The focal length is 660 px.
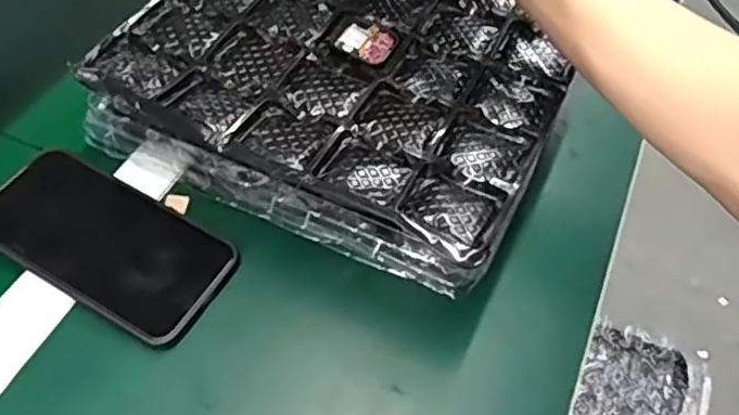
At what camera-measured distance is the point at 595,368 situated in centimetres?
104.2

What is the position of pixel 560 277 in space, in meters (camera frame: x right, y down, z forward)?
(0.129, 0.047, 0.446)

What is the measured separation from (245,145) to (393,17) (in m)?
0.157

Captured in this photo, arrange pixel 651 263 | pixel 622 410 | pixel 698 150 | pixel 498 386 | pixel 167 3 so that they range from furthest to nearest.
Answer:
pixel 651 263 → pixel 622 410 → pixel 167 3 → pixel 498 386 → pixel 698 150

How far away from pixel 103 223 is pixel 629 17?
35.0 cm

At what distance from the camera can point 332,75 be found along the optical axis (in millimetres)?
446

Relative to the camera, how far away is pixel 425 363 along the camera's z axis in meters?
0.409

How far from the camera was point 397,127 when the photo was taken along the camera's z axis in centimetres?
42.0

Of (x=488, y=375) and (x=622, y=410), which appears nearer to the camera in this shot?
(x=488, y=375)

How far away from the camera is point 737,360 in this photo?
1172mm

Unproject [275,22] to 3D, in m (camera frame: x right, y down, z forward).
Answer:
(-0.067, -0.133, 0.471)

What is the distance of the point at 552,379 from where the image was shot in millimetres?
406

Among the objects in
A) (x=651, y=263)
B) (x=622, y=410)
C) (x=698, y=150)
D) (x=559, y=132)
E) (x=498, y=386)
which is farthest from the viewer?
(x=651, y=263)

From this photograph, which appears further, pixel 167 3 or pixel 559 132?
pixel 559 132

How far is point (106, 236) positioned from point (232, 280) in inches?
3.43

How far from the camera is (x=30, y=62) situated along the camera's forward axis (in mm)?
1330

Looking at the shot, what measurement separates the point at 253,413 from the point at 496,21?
0.312 meters

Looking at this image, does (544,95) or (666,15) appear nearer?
(666,15)

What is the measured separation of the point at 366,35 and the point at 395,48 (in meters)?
0.023

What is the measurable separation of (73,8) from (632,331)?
4.079ft

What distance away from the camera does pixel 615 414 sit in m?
1.008

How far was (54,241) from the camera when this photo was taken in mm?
429

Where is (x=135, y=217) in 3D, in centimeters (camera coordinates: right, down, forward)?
(-15.3, 0.5, 44.4)
